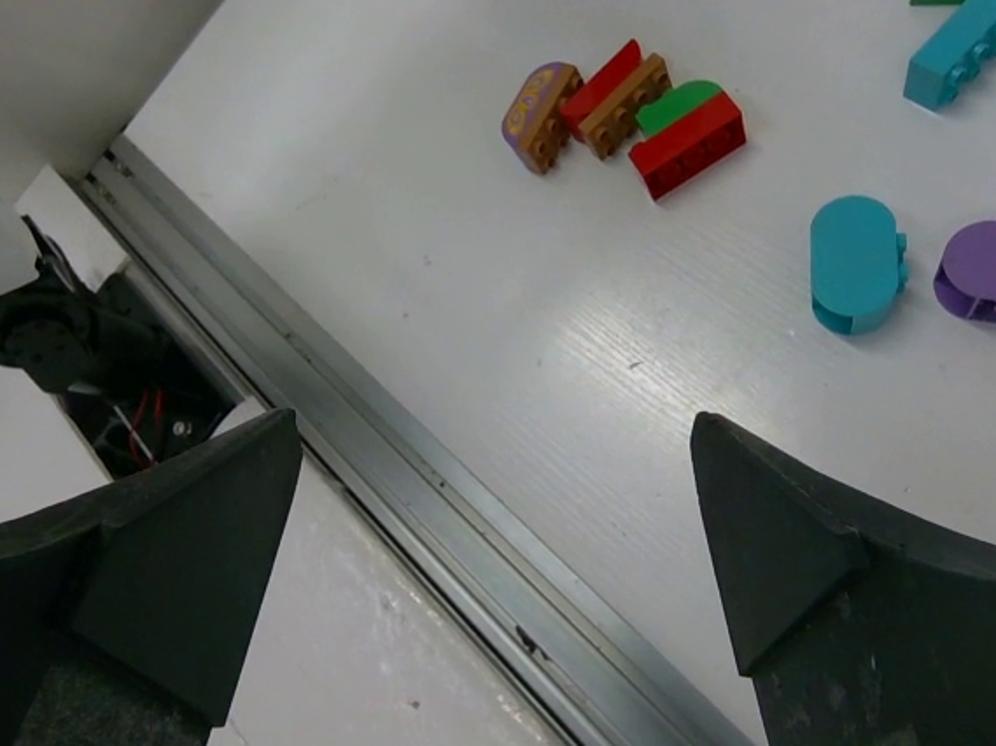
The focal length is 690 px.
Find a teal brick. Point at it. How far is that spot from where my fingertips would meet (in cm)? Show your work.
Where the fingertips would meet: at (492, 428), depth ≈ 14.9 cm
Teal brick: at (968, 34), depth ≈ 33.9 cm
Forward = object depth − fingertip depth = 33.9 − 14.9 = 19.0 cm
Right of the fingertips ≈ 23.0 cm
Down from the fingertips ≈ -17.2 cm
Straight-line distance = √(forward² + right² + down²) = √(19.0² + 23.0² + (-17.2)²) = 34.4 cm
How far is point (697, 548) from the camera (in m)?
0.347
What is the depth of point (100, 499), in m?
0.094
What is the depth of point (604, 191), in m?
0.430
